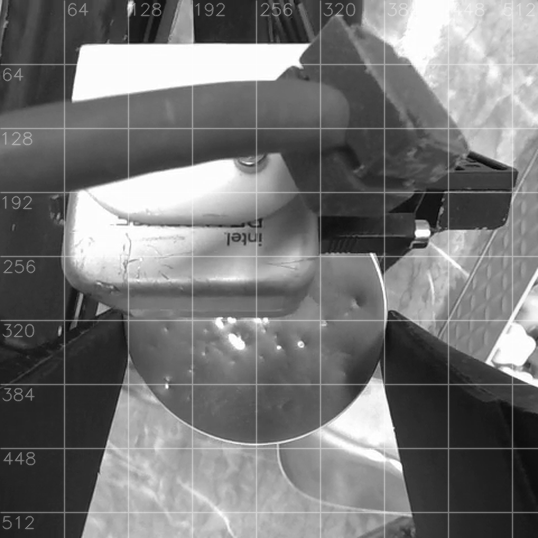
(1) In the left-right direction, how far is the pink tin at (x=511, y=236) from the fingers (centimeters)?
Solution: right: 13 cm
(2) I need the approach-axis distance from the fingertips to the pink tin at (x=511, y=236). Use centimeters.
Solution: 7 cm
